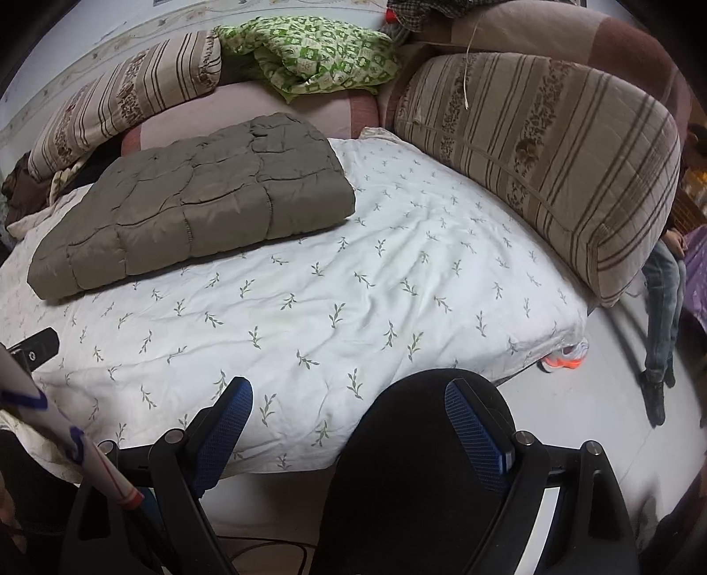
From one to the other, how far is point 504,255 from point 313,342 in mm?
262

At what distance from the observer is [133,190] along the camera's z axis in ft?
0.826

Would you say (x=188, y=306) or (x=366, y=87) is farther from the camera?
(x=366, y=87)

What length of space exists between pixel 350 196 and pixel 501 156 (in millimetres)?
321

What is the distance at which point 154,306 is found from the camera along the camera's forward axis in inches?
9.61

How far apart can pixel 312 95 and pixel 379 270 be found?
0.633m

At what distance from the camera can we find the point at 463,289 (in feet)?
0.870

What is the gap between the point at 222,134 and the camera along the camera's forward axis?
0.355 m

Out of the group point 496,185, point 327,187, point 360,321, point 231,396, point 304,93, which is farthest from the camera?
point 304,93

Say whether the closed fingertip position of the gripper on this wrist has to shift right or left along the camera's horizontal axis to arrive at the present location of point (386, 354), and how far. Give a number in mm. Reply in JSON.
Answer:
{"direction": "right", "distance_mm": 30}

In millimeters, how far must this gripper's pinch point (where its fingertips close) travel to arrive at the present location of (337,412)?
94

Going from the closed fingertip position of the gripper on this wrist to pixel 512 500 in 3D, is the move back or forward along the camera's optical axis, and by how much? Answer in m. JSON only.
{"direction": "back", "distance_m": 0.084}

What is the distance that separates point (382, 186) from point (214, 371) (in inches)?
15.17

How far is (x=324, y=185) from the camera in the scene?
0.937 ft

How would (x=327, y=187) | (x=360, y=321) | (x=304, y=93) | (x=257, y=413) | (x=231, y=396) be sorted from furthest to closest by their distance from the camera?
(x=304, y=93) → (x=327, y=187) → (x=360, y=321) → (x=257, y=413) → (x=231, y=396)

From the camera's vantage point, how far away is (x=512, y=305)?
0.852 feet

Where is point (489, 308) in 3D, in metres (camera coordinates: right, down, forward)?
(0.145, 0.004, 0.256)

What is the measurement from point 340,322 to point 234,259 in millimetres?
160

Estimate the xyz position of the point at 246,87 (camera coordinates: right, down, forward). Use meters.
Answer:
(-0.291, -0.612, 0.543)

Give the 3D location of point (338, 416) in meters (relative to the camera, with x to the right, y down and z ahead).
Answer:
(-0.009, 0.091, 0.207)

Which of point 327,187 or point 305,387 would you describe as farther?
point 327,187

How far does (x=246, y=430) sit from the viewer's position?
190mm

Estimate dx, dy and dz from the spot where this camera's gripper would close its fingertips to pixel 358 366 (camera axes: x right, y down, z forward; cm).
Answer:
(0.6, 1.5, 9.3)

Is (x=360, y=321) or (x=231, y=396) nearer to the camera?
(x=231, y=396)

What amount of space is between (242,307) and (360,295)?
11.4 cm

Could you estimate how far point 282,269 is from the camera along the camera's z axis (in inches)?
11.32

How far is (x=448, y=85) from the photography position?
0.462 meters
